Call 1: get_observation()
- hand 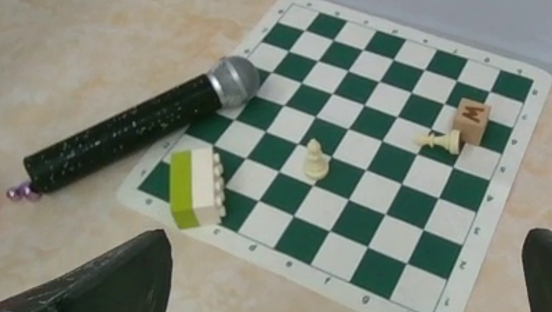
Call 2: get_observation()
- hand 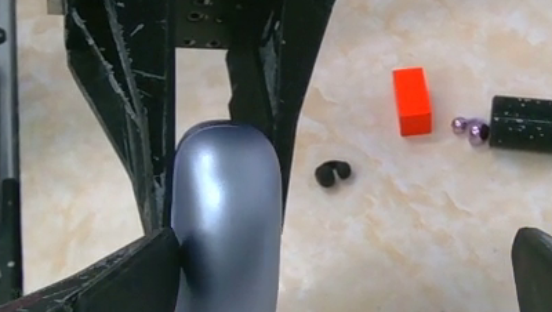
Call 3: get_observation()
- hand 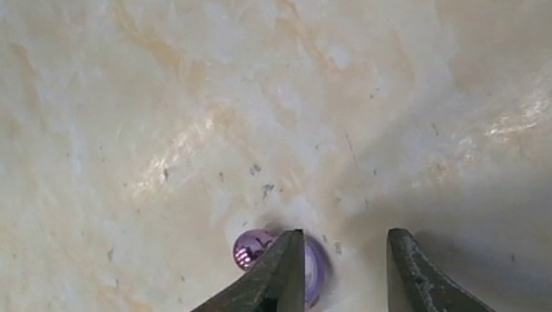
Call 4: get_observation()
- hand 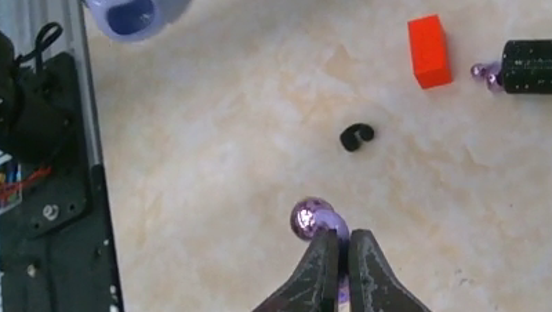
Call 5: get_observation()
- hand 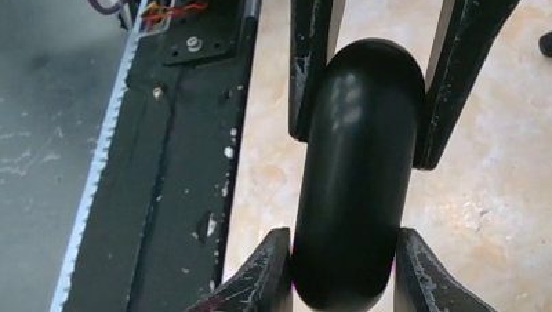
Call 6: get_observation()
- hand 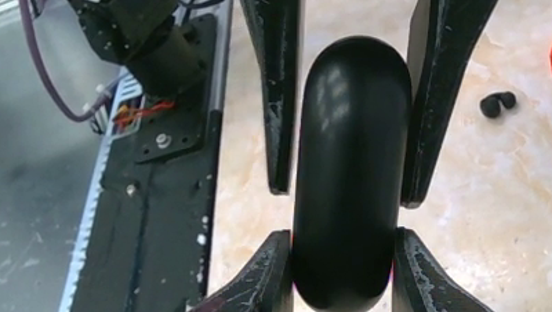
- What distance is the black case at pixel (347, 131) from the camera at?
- 12.3 centimetres.
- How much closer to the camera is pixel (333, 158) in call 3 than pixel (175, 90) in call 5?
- 36.7 centimetres.
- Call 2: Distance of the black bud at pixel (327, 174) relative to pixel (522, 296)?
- 31.1 centimetres.
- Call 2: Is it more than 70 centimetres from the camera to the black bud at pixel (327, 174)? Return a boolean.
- False
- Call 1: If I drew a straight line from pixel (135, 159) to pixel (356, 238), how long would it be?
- 23.3 centimetres.
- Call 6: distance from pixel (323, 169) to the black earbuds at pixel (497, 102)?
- 34.7 centimetres.
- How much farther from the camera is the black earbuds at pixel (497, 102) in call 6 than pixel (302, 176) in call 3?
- 26.4 centimetres.
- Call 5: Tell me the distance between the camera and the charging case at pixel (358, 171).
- 12.4 centimetres.
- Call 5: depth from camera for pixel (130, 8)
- 62.0 centimetres.
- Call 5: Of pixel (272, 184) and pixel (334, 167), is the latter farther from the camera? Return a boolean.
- False
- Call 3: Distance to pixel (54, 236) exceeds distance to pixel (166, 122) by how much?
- 5.9 centimetres.
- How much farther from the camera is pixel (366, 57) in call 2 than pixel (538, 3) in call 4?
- 8.0 centimetres.
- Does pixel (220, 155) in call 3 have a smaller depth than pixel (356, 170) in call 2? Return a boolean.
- True
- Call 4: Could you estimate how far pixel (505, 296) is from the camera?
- 37.4 centimetres.
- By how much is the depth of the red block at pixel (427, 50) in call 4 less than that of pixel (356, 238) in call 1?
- 8.1 centimetres.
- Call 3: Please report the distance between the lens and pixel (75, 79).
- 23.3 centimetres.
